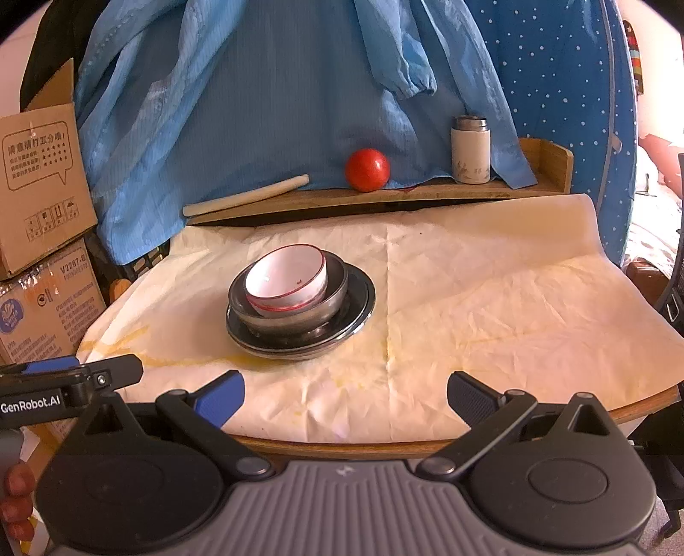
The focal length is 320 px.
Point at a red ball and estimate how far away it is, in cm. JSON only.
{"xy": [367, 169], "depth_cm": 46.6}
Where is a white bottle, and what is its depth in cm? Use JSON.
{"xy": [470, 149], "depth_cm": 44.7}
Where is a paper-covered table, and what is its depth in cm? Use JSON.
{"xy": [491, 307], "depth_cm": 33.9}
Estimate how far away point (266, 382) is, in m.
0.289
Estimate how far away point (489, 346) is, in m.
0.296
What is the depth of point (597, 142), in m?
0.412
